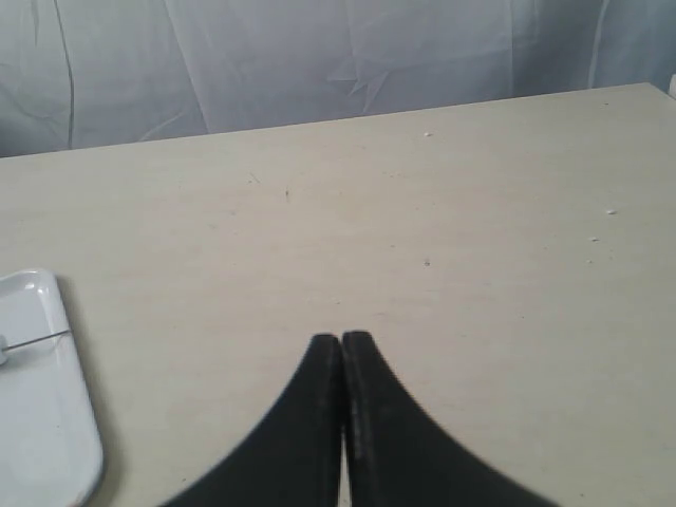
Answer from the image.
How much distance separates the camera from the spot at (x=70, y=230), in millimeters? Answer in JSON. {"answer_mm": 552}
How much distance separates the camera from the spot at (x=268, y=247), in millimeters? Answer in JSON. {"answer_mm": 477}
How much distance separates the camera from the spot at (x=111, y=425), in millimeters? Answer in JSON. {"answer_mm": 334}
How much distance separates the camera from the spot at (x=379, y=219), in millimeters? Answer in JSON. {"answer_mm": 491}
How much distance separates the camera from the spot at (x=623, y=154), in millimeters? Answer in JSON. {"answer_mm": 529}
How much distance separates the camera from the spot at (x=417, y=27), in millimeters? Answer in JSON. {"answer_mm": 760}
